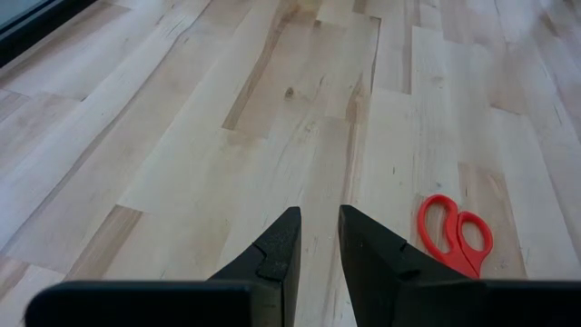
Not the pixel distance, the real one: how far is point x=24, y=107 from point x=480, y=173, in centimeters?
42.2
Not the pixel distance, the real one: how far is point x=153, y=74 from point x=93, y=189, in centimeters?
14.0
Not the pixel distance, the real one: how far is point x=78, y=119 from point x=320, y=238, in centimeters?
23.9
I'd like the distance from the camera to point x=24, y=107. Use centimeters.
26.5
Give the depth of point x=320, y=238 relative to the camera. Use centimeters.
22.0
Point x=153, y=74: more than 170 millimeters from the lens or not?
Yes.
